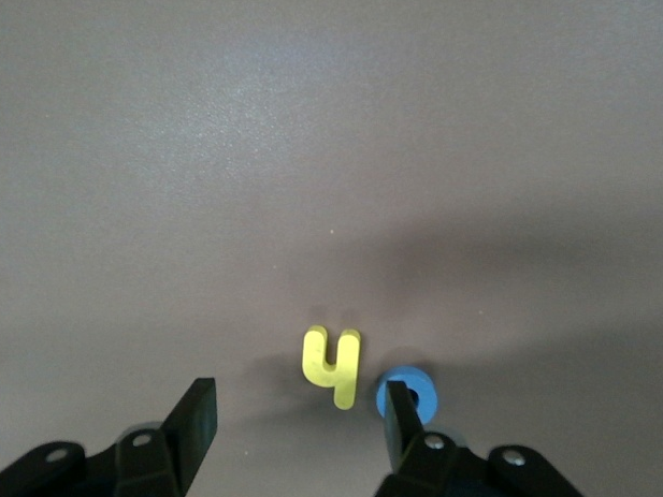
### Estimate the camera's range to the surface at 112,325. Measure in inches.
approximately 7.7 inches

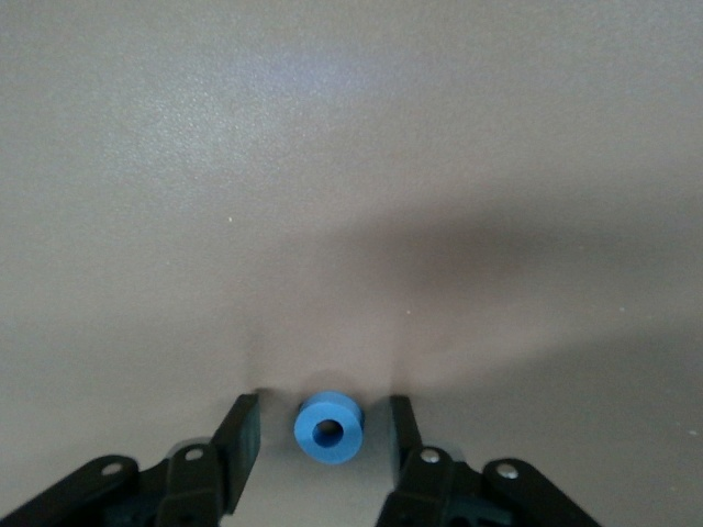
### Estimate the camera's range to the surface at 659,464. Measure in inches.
approximately 5.9 inches

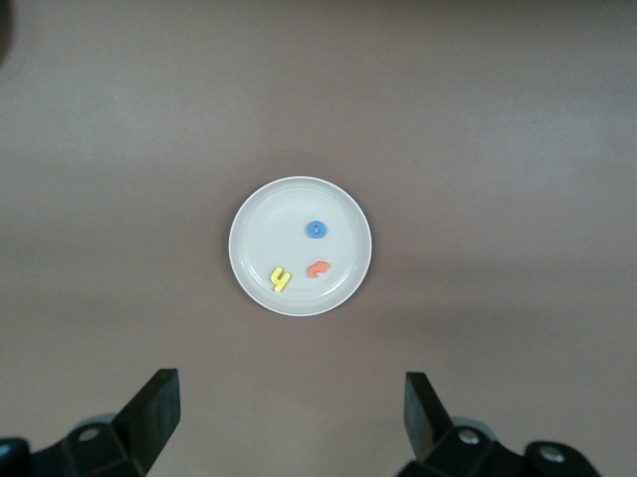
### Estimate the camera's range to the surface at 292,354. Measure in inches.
approximately 23.1 inches

